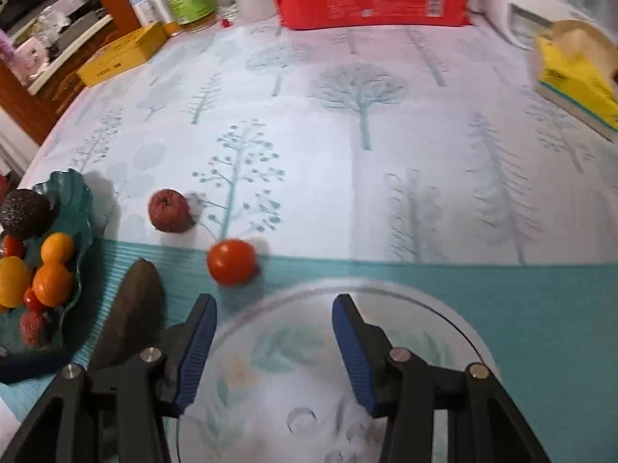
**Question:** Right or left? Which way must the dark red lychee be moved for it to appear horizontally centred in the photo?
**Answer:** right

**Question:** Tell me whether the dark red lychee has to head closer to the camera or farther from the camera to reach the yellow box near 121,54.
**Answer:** farther

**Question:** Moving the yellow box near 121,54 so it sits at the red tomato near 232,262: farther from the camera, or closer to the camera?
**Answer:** closer

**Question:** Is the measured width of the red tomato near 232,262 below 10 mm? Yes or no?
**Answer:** no

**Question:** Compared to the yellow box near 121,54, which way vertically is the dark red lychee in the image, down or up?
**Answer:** down

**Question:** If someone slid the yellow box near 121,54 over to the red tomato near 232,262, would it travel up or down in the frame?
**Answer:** down

